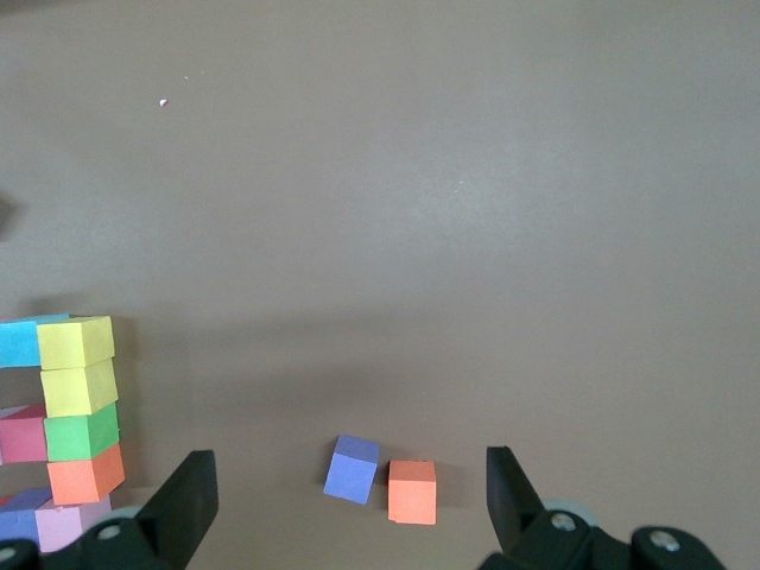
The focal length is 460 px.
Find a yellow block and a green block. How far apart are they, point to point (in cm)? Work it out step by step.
Yellow block: at (75, 391), depth ~ 59.0 cm
Green block: at (75, 436), depth ~ 59.5 cm
Gap in the image plane ~ 6.0 cm
Depth gap = 59.5 - 59.0 = 0.5 cm
Total distance = sqrt(gap in the image plane**2 + depth gap**2) = sqrt(6.0**2 + 0.5**2) = 6.0 cm
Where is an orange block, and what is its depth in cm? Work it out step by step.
Position in the image: (88, 480)
Edge pixels: (82, 460), (94, 501)
Apparent span = sqrt((94 - 82)**2 + (501 - 460)**2) = 43 px
Actual span ~ 5.8 cm
Depth = focal length * actual span / apparent span = 460 * 5.8 / 43 = 62.0 cm
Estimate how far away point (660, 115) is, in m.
0.598
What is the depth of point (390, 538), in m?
0.661
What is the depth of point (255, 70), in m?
0.610
